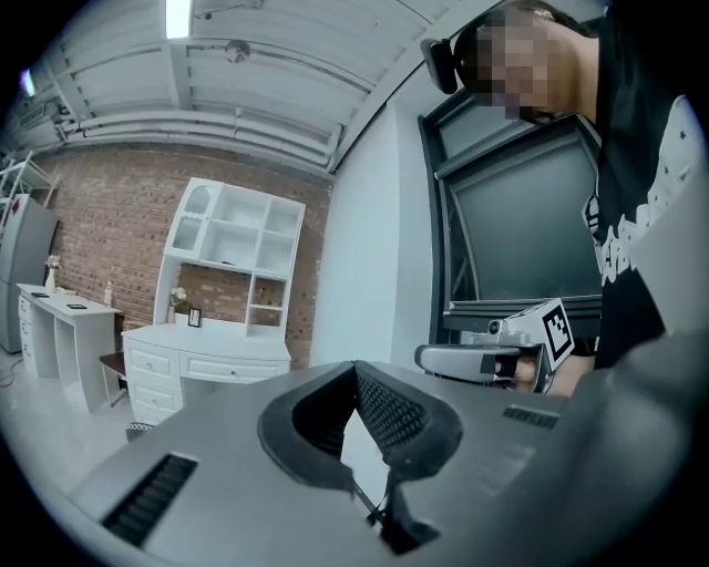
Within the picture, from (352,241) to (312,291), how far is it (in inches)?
30.63

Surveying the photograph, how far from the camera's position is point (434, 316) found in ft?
2.43

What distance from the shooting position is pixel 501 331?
0.16 meters

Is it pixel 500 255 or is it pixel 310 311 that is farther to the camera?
pixel 310 311

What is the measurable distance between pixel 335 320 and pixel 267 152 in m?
1.81

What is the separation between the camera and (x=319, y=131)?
1491 mm

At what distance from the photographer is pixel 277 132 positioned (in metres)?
1.14

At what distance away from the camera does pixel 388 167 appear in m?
0.85

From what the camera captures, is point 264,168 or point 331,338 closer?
point 331,338

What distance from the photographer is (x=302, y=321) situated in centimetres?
158.1

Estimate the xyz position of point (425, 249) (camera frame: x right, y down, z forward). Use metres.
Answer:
(0.366, -0.157, 0.785)

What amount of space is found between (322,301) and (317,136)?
181.7cm

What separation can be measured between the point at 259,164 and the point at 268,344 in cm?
182.9

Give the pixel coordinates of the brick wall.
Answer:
(112, 220)

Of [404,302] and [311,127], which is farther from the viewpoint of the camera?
[311,127]

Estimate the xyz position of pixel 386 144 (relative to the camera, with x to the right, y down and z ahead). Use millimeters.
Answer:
(222, -908, 914)

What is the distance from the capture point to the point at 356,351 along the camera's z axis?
85.3cm

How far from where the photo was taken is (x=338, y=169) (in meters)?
1.83
